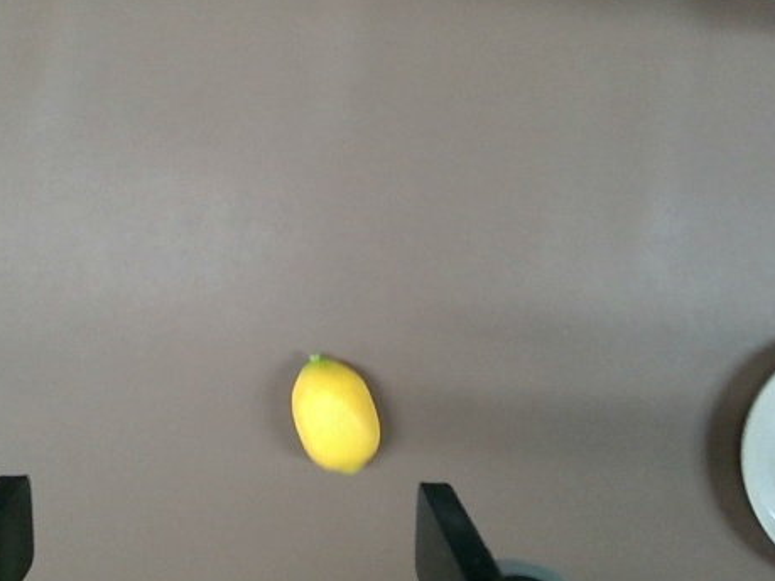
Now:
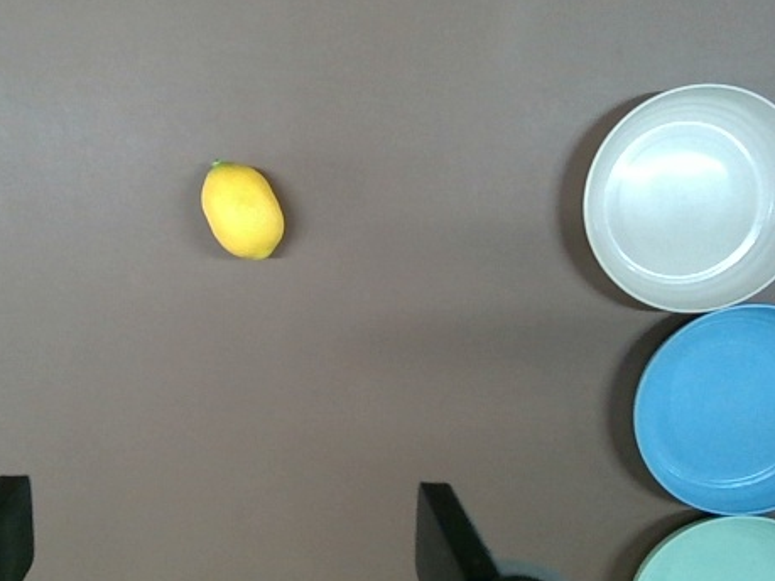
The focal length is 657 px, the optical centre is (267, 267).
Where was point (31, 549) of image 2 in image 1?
on the gripper
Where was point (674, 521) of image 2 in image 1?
out of view
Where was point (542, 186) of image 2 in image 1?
[688, 418]
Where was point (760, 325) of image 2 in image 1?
out of view
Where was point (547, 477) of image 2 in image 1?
out of view
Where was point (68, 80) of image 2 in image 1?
[173, 243]
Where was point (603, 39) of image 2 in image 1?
[768, 263]
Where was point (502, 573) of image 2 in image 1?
on the gripper
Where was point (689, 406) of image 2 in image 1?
out of view
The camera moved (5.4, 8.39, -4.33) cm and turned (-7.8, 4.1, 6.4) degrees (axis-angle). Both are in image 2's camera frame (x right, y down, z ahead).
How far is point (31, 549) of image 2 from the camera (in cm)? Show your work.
Match in image 1: it moves with the camera, so can't triangulate
Estimated depth ≈ 15.4 cm
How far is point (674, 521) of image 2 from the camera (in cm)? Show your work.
Match in image 1: out of view, so can't triangulate
Estimated depth ≈ 62.4 cm
